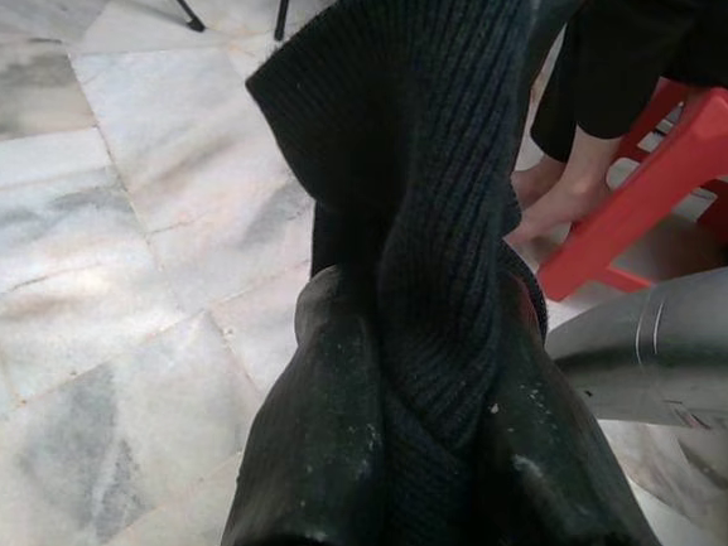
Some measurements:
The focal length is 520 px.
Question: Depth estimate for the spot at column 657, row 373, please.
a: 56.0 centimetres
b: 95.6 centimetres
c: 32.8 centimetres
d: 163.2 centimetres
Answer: c

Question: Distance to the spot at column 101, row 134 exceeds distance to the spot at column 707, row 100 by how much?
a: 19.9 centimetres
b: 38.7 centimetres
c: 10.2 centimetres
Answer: b

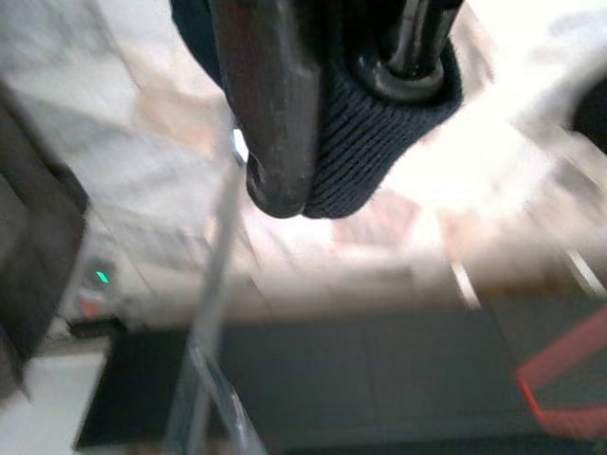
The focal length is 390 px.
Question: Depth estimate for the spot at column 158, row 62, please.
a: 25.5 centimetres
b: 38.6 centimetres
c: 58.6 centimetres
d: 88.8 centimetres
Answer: d

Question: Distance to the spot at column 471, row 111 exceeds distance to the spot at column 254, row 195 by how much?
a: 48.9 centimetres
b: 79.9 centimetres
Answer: b

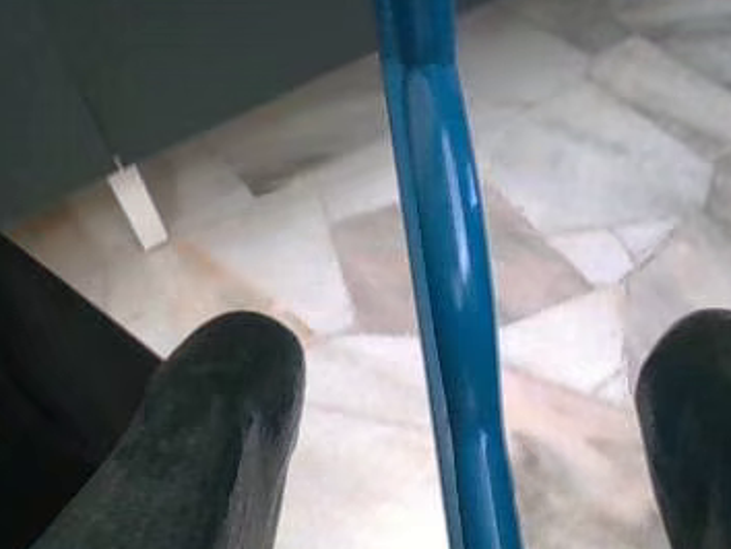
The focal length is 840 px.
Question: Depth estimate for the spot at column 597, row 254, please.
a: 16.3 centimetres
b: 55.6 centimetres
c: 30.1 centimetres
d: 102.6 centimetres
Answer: d

